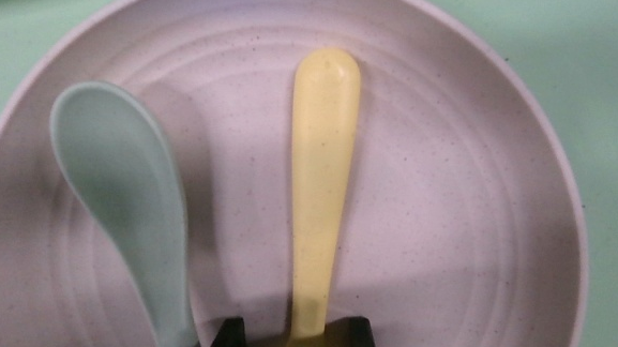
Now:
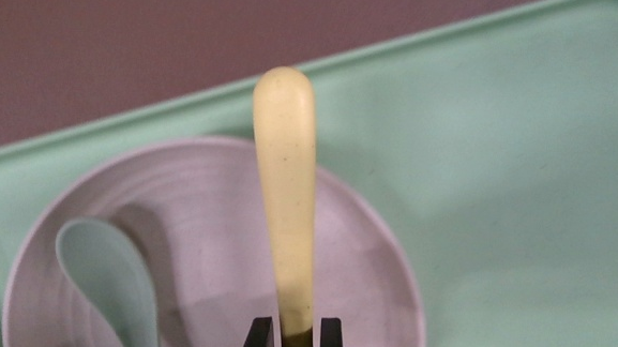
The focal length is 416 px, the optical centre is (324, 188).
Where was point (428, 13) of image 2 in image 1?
out of view
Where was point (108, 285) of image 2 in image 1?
[120, 190]
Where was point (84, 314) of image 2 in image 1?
[81, 237]
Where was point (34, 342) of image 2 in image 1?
[8, 267]
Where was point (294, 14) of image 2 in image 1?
out of view
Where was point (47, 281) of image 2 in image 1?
[33, 180]
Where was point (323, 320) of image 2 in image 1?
on the gripper
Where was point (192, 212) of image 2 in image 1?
[248, 100]
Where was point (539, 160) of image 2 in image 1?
out of view
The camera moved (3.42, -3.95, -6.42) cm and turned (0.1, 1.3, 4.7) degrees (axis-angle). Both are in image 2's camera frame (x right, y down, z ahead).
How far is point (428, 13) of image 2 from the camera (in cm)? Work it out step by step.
Match in image 1: out of view, so can't triangulate
Depth ≈ 19.8 cm
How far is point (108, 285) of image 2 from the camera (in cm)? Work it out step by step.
Match in image 1: (120, 190)
Lens distortion: small
Without the rotation = (120, 190) rotated by (-0.1, -1.3, -4.7) degrees = (109, 208)
Disparity in y = 208 - 285 = -77 px
Pixels from centre = 208 - 188 = 20 px
Depth = (focal length * move down - pixels from centre * move ahead) / disparity = (416 * (-3.95) - 20 * (-6.42)) / (-77) = (-1643.2 - (-128.4)) / (-77) = -1514.8 / (-77) = 19.7 cm
